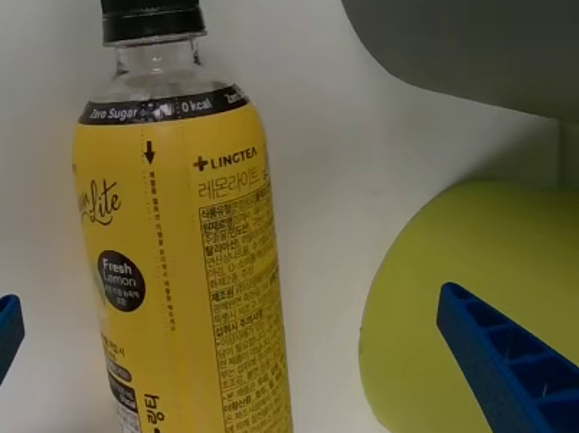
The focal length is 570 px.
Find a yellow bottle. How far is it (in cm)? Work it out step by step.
Pixel: (189, 328)
Endpoints: (96, 287), (276, 261)
Size in the image = √((276 - 96)² + (287 - 261)²) = 182 px
Physical size ≈ 5.7 cm
Distance = focal length × physical size / size in the image = 570 × 5.7 / 182 = 17.9 cm
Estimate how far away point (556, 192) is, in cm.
26.8
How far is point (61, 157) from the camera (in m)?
0.201
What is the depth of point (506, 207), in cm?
26.5
